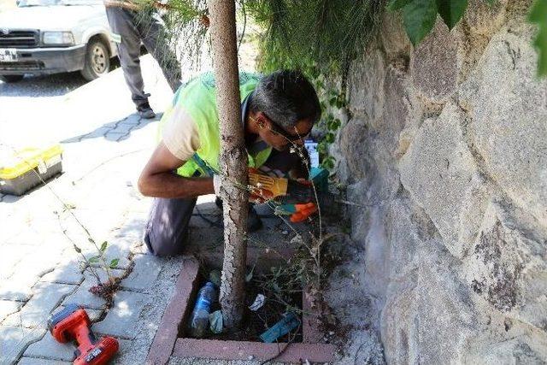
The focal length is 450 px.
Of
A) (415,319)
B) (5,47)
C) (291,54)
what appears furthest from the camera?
(5,47)

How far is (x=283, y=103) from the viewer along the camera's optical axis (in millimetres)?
1923

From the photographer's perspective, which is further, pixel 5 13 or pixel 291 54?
pixel 5 13

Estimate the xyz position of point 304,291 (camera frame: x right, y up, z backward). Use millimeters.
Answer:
(146, -512, -2131)

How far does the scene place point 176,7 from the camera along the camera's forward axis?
167cm

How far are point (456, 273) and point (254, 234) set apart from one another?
1.49 m

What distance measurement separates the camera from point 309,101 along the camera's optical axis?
1.98 m

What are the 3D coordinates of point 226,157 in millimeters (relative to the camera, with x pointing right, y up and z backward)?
(-179, 95, -1752)

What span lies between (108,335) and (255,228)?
0.97 m

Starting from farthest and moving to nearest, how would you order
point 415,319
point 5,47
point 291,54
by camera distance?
point 5,47 > point 291,54 > point 415,319

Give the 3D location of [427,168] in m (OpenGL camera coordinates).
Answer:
(0.48, 0.04, -1.40)

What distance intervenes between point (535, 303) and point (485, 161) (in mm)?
348

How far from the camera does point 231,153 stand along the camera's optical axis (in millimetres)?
1743

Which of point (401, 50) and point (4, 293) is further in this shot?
point (4, 293)

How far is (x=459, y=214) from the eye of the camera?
1195 mm

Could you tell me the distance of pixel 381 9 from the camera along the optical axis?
5.18ft

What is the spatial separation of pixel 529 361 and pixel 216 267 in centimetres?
178

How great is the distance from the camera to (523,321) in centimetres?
93

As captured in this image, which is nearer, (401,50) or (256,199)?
(401,50)

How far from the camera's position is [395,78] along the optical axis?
1.74m

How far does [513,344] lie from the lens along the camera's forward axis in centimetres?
96

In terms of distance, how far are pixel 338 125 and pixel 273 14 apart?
118 centimetres

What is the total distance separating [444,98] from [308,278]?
1.06 m
